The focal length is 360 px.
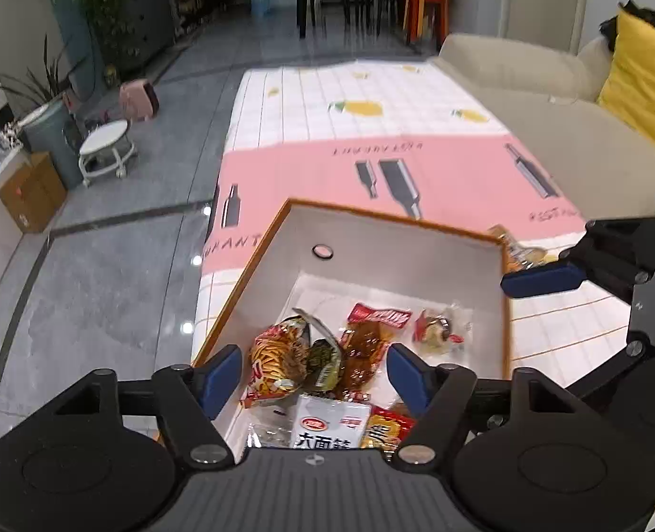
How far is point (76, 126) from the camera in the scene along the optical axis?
1.274 m

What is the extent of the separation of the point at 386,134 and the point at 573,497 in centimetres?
66.3

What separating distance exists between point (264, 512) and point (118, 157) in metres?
1.593

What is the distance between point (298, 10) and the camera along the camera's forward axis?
8.396 feet

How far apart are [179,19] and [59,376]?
425.6 centimetres

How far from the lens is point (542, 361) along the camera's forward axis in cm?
33.1

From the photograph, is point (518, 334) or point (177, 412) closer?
point (177, 412)

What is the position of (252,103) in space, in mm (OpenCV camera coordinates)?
(-176, -388, 767)

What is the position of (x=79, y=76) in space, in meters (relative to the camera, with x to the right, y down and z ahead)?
(-1.794, -1.401, 1.839)

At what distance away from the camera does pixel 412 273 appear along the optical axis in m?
0.365

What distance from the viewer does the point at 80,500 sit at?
0.124 feet

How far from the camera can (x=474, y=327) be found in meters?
0.342

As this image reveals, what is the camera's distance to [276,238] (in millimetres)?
324

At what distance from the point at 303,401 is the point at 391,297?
0.533ft

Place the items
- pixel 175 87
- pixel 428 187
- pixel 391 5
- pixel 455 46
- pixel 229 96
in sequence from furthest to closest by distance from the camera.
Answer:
1. pixel 391 5
2. pixel 175 87
3. pixel 229 96
4. pixel 455 46
5. pixel 428 187

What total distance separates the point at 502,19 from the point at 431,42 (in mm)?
667

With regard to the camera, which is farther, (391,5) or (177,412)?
(391,5)

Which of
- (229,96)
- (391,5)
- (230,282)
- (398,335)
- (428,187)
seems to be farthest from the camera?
(391,5)

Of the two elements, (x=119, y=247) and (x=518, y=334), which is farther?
(x=119, y=247)

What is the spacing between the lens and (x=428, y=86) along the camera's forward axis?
812mm

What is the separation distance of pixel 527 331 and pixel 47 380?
3.641 feet

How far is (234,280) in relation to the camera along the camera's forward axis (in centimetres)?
41.8

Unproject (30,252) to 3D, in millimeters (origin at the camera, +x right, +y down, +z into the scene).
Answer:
(-1210, -61, 1070)
